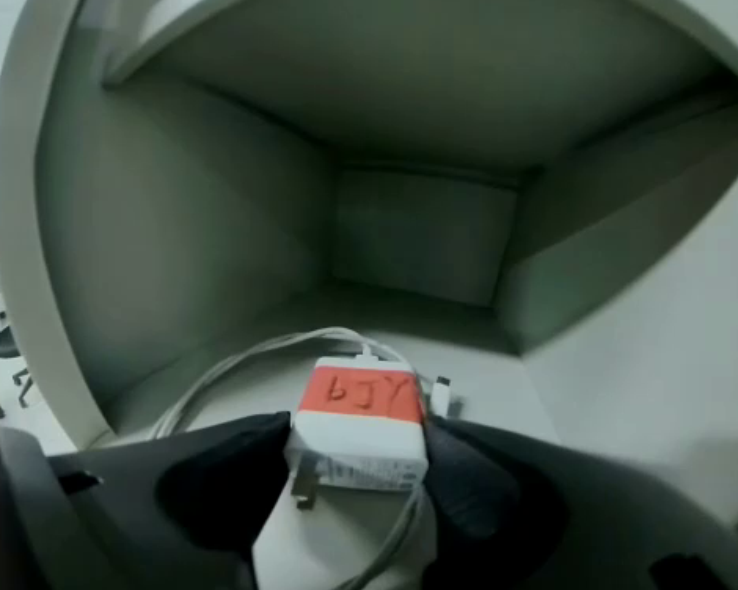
Prompt: i need the depth for the red label at (360, 393)
[millimetres]
Response: 100

Prompt: I'd like the distance from the camera to the surface at (371, 314). [millimetres]
Response: 301

Prompt: What's the range from the camera to the surface at (308, 479) (millimetres)?
Response: 75

Prompt: the camera and the surface at (528, 426) less than 300 millimetres apart? Write 1 for yes and 0 for no.
Response: 1

Prompt: What is the depth value of the surface at (277, 369) (millimetres)?
Response: 174

Prompt: delta depth the surface at (333, 295) vs the surface at (212, 355) (millimetres)?
Response: 178

Prompt: Distance from the red label at (360, 393) to the surface at (528, 426) (millimetres)?
Response: 142

Prompt: What's the depth of the surface at (178, 135) in this frame (millimetres)?
Response: 116

